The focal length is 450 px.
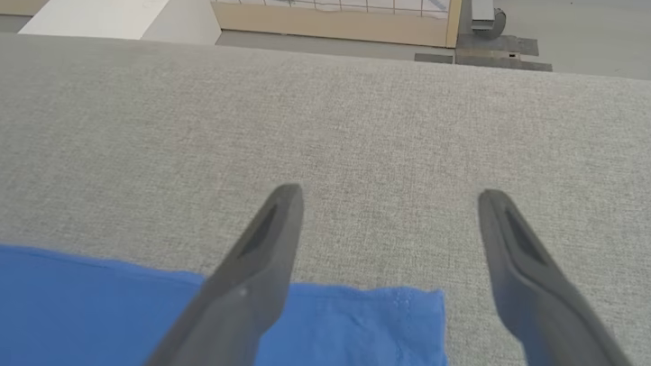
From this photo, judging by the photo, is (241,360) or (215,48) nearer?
(241,360)

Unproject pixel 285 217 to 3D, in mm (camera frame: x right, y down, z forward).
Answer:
(-8, 7, 96)

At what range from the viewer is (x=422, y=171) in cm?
23.6

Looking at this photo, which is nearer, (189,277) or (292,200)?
(292,200)

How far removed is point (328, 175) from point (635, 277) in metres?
0.154

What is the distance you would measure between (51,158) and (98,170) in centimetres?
3.3

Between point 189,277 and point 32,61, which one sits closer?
point 189,277

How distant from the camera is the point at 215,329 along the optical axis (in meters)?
0.074

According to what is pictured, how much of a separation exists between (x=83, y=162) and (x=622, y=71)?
2.728 feet

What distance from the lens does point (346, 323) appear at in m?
0.189

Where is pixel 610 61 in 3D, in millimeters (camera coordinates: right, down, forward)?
(524, -222, 753)

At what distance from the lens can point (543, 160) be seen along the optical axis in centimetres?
23.5

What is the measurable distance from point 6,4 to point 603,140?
122.4 cm

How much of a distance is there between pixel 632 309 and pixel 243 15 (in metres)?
0.851

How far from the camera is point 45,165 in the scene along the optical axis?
0.872 feet

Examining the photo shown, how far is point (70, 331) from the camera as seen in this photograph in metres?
0.203

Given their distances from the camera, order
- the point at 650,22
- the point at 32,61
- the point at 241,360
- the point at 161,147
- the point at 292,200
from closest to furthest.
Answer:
the point at 241,360, the point at 292,200, the point at 161,147, the point at 32,61, the point at 650,22

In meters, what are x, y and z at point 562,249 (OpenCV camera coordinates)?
(0.111, 0.031, 0.200)

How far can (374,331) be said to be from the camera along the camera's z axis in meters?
0.186

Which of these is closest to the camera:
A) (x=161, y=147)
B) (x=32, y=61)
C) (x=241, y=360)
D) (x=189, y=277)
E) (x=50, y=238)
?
(x=241, y=360)

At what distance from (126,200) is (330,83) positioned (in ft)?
0.458

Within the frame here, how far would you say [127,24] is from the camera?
2.390ft

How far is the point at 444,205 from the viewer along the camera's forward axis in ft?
0.729
